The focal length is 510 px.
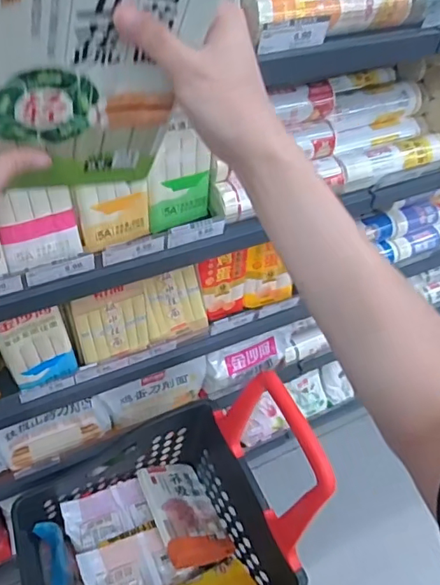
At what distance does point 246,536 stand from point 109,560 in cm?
27.8

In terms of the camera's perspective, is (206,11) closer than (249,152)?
Yes

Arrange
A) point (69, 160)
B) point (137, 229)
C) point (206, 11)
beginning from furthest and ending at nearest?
point (137, 229)
point (69, 160)
point (206, 11)

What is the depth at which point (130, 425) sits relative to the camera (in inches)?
48.10

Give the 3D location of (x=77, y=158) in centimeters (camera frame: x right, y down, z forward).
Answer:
(-11.1, -10.5, 38.6)

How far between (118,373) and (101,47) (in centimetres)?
81.9

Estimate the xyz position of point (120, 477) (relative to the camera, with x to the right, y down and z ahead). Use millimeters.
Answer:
(-235, 434, 1217)

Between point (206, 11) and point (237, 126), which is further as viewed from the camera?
point (237, 126)

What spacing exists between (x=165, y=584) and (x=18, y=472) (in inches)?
15.46

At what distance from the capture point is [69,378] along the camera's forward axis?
3.181 feet

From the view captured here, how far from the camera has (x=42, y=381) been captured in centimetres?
93.9

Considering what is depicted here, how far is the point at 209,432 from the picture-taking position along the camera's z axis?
1131 millimetres

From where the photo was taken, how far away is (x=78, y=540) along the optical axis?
3.600 ft

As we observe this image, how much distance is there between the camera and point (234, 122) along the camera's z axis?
0.32 meters

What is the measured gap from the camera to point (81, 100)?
327mm

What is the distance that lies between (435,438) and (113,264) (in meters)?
0.54

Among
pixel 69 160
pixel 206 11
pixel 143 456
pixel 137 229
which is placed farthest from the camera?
pixel 143 456

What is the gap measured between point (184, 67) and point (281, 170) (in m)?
0.09

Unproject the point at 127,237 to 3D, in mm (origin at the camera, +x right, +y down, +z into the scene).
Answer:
(-150, -89, 810)

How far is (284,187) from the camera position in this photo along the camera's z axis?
348mm

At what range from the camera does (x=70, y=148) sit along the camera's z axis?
1.219ft

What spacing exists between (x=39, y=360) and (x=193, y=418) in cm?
40.4

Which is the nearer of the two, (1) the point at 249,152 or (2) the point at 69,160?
(1) the point at 249,152
